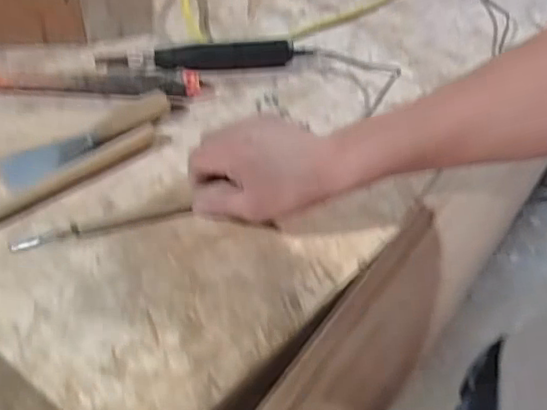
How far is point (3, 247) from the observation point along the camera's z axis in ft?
1.69

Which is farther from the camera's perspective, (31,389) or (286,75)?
(286,75)

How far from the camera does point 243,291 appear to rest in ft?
1.66

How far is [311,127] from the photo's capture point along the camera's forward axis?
61.8 cm

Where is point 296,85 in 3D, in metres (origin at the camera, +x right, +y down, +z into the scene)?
(0.024, -0.123, 0.642)

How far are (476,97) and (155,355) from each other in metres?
0.30

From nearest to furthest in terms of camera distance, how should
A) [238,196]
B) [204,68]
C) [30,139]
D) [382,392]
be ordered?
[382,392] → [238,196] → [30,139] → [204,68]

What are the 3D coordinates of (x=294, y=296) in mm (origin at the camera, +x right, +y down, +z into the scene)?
(17, 75, 510)

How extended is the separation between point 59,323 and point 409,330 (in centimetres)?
27.0

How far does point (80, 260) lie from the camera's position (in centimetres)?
51.0

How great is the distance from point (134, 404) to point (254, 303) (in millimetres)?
121

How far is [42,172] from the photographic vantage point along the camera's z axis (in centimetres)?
54.8

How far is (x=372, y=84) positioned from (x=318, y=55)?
0.211 feet

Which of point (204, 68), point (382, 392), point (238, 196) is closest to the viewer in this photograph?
point (382, 392)

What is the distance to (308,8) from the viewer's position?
2.345ft

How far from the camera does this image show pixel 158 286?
0.50 m

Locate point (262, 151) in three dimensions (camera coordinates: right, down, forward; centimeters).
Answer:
(-0.9, -4.2, 48.7)

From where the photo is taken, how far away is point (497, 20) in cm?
73.5

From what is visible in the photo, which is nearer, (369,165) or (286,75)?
(369,165)

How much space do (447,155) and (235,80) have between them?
0.842 ft

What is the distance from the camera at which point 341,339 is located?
44.8cm

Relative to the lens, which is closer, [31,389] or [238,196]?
[31,389]

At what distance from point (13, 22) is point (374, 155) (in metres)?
0.40
